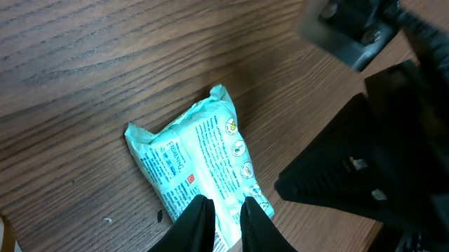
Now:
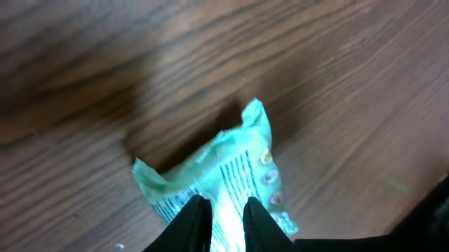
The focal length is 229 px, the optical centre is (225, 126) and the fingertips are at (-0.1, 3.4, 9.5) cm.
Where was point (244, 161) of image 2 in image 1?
[214, 126]
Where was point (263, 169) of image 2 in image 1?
[231, 136]
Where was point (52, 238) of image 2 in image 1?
[50, 201]
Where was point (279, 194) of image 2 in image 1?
[248, 166]
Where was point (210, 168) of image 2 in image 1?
[187, 125]
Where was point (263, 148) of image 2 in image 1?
[228, 117]
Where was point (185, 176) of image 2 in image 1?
[168, 132]
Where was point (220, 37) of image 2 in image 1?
[191, 46]
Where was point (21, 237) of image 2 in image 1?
[24, 196]
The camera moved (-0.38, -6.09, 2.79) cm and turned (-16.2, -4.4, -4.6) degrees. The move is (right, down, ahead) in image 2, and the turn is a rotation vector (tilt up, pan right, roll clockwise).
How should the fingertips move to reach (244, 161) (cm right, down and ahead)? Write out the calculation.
Match in image 1: (214, 126)
Lens distortion: small
Corrected for the turn = (214, 126) rotated by (16.2, 4.4, 4.6) degrees = (234, 59)
Parallax in y = 59 - 161 = -102 px
Pixels from centre = 59 - 126 = -67 px
Depth = (focal length * move down - pixels from centre * move ahead) / parallax = (229 * (-6.09) - (-67) * 2.79) / (-102) = (-1394.61 - (-186.93)) / (-102) = -1207.68 / (-102) = 11.8 cm
Right of the camera = (x - centre x) * depth / focal length = (244 - 225) * 11.8 / 229 = 1.0 cm
Down from the camera = (y - centre y) * depth / focal length = (161 - 126) * 11.8 / 229 = 1.8 cm
Offset = (right, down, depth) - fingertips = (1.0, 1.8, 11.8) - (-0.1, 3.4, 9.5) = (1.1, -1.6, 2.3) cm
If I closed now, would that point be between the fingertips? no
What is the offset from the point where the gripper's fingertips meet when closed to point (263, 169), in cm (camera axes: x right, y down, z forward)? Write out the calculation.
Match in image 1: (231, 136)
Lens distortion: small
Corrected for the turn = (231, 136) rotated by (16.2, 4.4, 4.6) degrees = (251, 71)
Parallax in y = 71 - 169 = -98 px
Pixels from centre = 71 - 126 = -55 px
Depth = (focal length * move down - pixels from centre * move ahead) / parallax = (229 * (-6.09) - (-55) * 2.79) / (-98) = (-1394.61 - (-153.45)) / (-98) = -1241.16 / (-98) = 12.7 cm
Right of the camera = (x - centre x) * depth / focal length = (263 - 225) * 12.7 / 229 = 2.1 cm
Down from the camera = (y - centre y) * depth / focal length = (169 - 126) * 12.7 / 229 = 2.4 cm
Offset = (right, down, depth) - fingertips = (2.1, 2.4, 12.7) - (-0.1, 3.4, 9.5) = (2.2, -1.0, 3.2) cm
If I closed now, would that point be between the fingertips? no
